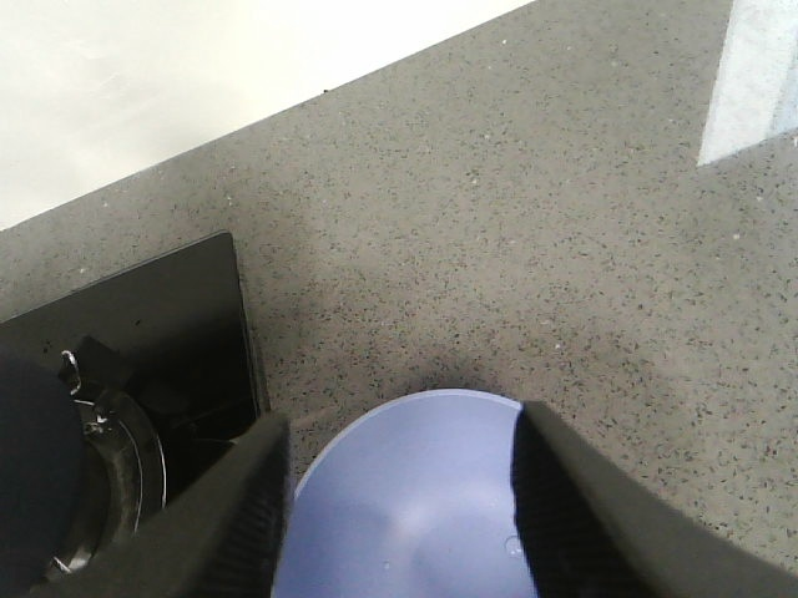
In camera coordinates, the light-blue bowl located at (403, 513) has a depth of 12.6 inches.
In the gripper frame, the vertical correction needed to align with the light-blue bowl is 6.1 inches down.
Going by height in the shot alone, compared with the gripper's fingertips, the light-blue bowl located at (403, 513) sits lower.
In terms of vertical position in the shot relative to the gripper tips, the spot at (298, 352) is further up.
